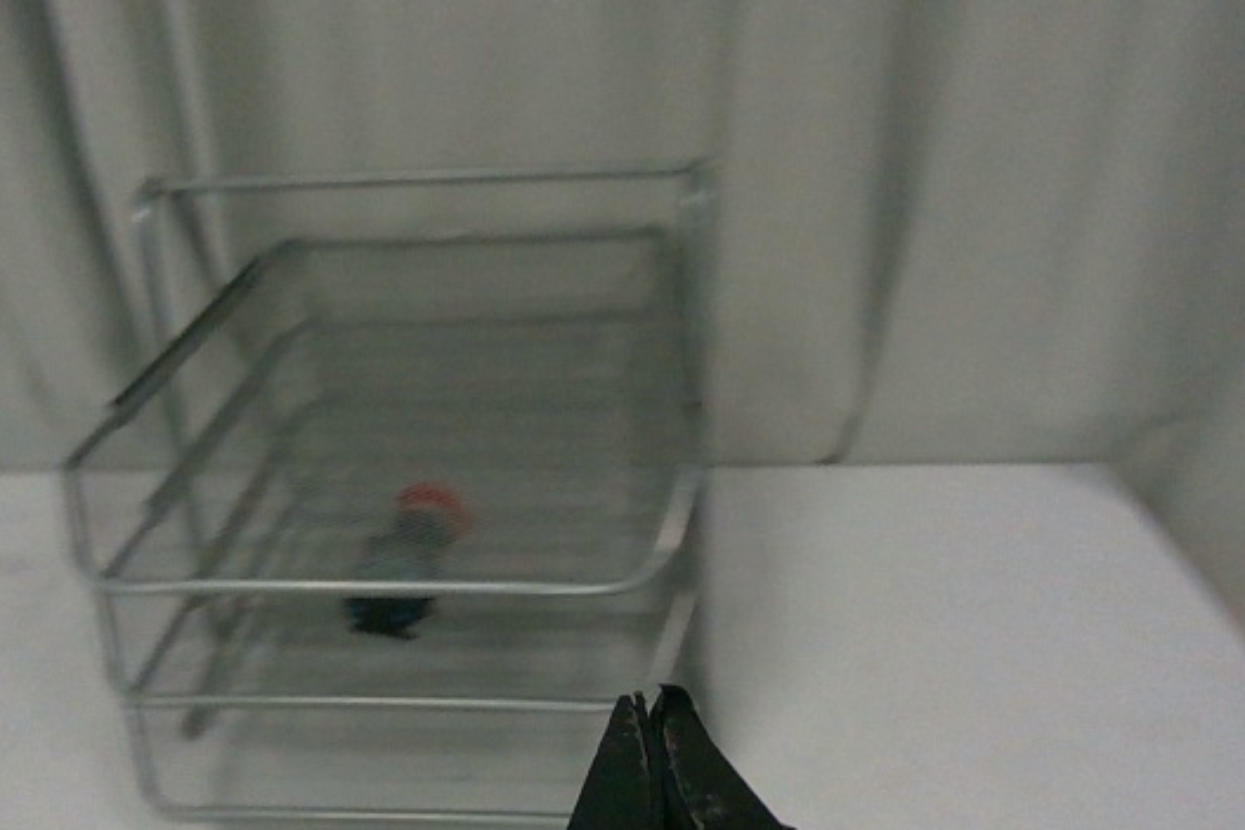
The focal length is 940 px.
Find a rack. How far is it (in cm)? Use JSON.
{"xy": [204, 497], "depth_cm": 51.1}
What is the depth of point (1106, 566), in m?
0.570
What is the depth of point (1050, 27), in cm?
49.0
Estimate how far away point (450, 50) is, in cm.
52.7
